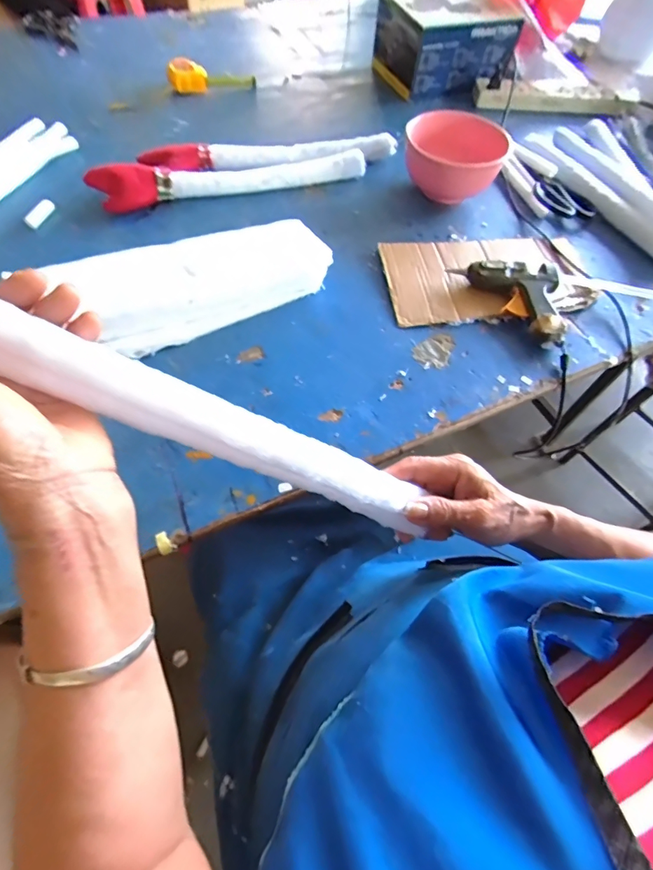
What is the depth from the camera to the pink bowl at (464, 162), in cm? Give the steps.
Edge pixels: (405, 151), (510, 151)
Real size across the view ≈ 15.8 cm
Size in the image = 510 - 405 = 105 px
Focal length ≈ 420 px
Depth = focal length · real size / size in the image = 420 · 15.8 / 105 = 63.2 cm
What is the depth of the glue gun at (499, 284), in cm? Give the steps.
Edge pixels: (449, 269), (555, 343)
Real size across the view ≈ 16.0 cm
Size in the image = √((555 - 449)² + (343 - 269)²) = 129 px
Depth = focal length · real size / size in the image = 420 · 16.0 / 129 = 52.1 cm
